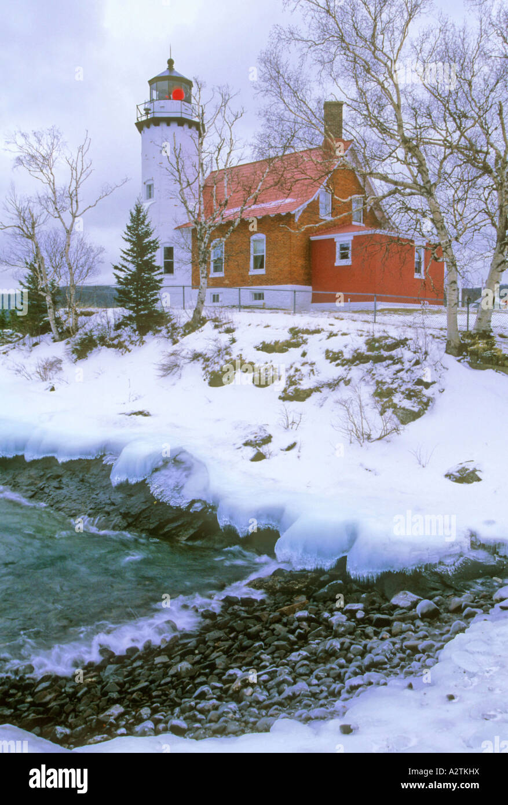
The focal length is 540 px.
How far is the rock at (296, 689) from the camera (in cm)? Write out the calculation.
Edges: (280, 697), (308, 685)
True size ≈ 28.6 cm
Size in the image = √((308 − 280)² + (697 − 685)²) = 30 px
Depth = focal length × true size / size in the image = 540 × 28.6 / 30 = 514.8 cm
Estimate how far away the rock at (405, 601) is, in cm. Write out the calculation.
Edges: (390, 602), (422, 598)
True size ≈ 40.3 cm
Size in the image = √((422 − 390)² + (602 − 598)²) = 32 px
Depth = focal length × true size / size in the image = 540 × 40.3 / 32 = 680.1 cm
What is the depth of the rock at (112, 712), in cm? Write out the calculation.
Edges: (102, 721), (122, 706)
True size ≈ 22.9 cm
Size in the image = √((122 − 102)² + (721 − 706)²) = 25 px
Depth = focal length × true size / size in the image = 540 × 22.9 / 25 = 494.6 cm
